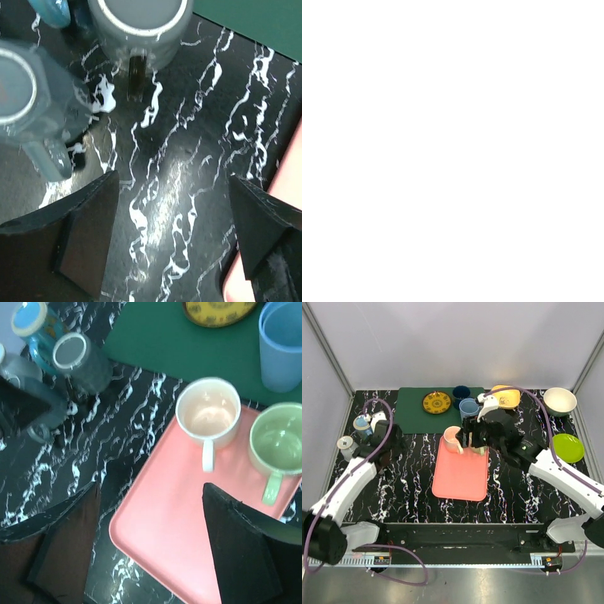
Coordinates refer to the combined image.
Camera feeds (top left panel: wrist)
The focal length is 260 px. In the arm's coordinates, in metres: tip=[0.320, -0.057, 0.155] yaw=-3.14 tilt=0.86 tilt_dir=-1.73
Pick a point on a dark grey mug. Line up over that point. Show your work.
Dark grey mug: pixel (140, 13)
Where the gripper would land: (153, 160)
Offset right in the picture ≈ -0.020 m
Offset up in the picture ≈ 0.119 m
Picture right, in the arm's axes = (cos(yaw), sin(yaw)) = (cos(-3.14), sin(-3.14)) = (-1.000, -0.002)
Picture up, in the arm's axes = (-sin(yaw), cos(yaw)) = (0.002, -1.000)
Move = offset right * picture right + offset up * picture up = -0.020 * (-1.000, -0.002) + 0.119 * (0.002, -1.000) = (0.020, -0.119) m
Goal = tip + move = (0.320, -0.057) + (0.020, -0.119) = (0.340, -0.176) m
Length of the move = sqrt(0.020^2 + (-0.119)^2) = 0.121 m
Lined up to begin with (within 0.02 m)? 0.121 >= 0.02, so no
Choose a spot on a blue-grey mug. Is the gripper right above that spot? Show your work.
Blue-grey mug: pixel (7, 85)
Where the gripper would land: (153, 160)
Offset right in the picture ≈ -0.102 m
Offset up in the picture ≈ 0.055 m
Picture right, in the arm's axes = (cos(yaw), sin(yaw)) = (cos(-3.14), sin(-3.14)) = (-1.000, -0.002)
Picture up, in the arm's axes = (-sin(yaw), cos(yaw)) = (0.002, -1.000)
Move = offset right * picture right + offset up * picture up = -0.102 * (-1.000, -0.002) + 0.055 * (0.002, -1.000) = (0.102, -0.055) m
Goal = tip + move = (0.320, -0.057) + (0.102, -0.055) = (0.422, -0.112) m
Length of the move = sqrt(0.102^2 + (-0.055)^2) = 0.116 m
Lined up (within 0.02 m)? 0.116 >= 0.02, so no
